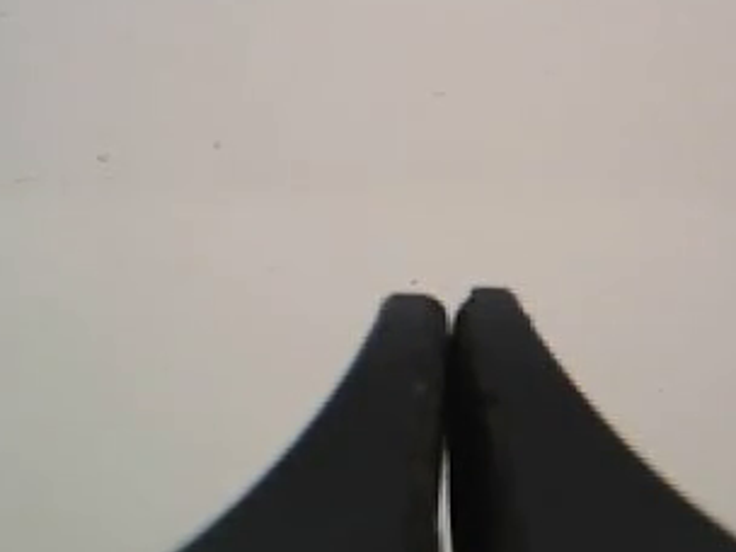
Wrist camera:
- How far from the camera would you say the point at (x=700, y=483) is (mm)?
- 332 millimeters.
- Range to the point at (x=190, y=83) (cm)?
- 49.5 centimeters.
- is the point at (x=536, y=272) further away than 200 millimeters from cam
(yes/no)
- Yes.
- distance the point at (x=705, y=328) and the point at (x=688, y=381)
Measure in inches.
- 0.9 inches.
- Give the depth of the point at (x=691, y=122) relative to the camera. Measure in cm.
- 45.8 centimeters.
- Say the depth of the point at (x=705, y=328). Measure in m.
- 0.375 meters.
